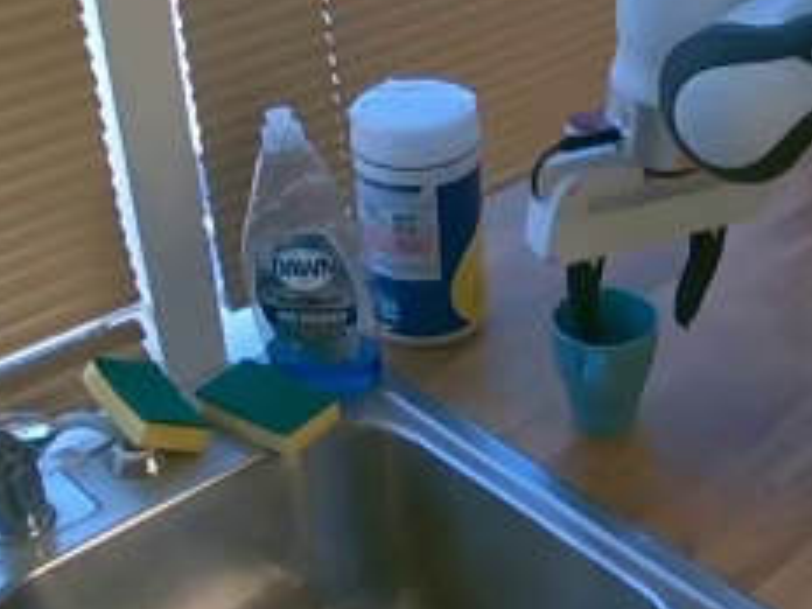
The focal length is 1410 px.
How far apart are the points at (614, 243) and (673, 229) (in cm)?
5.1
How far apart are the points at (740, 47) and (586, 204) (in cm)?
21.3
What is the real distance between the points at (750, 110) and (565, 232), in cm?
21.5
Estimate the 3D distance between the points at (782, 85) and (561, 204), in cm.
21.9
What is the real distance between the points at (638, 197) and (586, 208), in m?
0.043
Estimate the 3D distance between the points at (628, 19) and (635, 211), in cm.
14.8
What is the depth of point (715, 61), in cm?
82.0
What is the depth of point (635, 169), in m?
0.991
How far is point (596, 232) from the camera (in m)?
1.006
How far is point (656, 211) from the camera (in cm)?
102.3
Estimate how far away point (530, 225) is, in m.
1.005
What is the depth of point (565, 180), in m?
0.970
